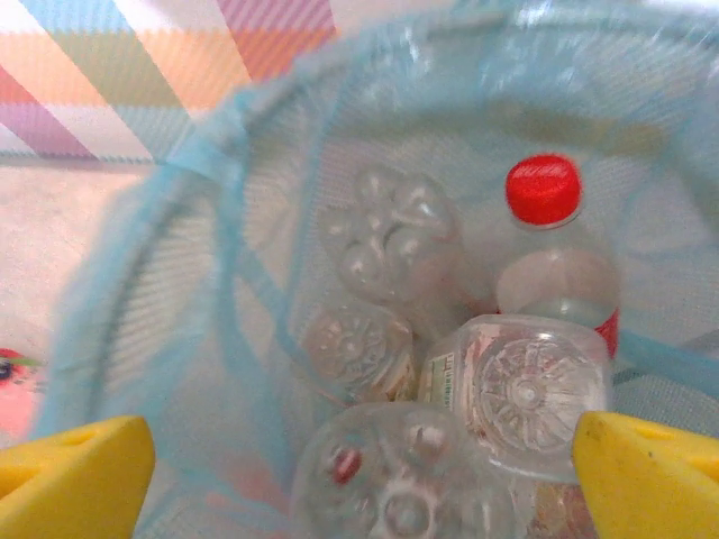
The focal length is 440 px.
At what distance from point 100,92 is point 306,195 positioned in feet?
1.33

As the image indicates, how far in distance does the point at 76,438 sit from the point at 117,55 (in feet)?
1.38

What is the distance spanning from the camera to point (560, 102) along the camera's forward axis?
0.660 feet

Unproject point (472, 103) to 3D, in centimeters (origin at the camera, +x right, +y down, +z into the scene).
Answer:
(5.4, -7.7, 20.2)

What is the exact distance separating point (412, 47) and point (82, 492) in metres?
0.17

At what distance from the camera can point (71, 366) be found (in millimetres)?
119

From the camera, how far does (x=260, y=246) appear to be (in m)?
0.15

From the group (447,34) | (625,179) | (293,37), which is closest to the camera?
(447,34)

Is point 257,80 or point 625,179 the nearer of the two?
point 625,179

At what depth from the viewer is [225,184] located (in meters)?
0.14

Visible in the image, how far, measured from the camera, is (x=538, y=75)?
7.61 inches

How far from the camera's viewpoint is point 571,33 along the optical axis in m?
0.18

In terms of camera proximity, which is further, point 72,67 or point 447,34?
point 72,67

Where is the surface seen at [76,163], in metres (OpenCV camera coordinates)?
(-0.351, -0.136, 0.553)

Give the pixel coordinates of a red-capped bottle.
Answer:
(547, 241)

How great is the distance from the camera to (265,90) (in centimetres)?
15.0

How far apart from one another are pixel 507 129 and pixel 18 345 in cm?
50.7

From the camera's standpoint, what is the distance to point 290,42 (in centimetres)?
35.1
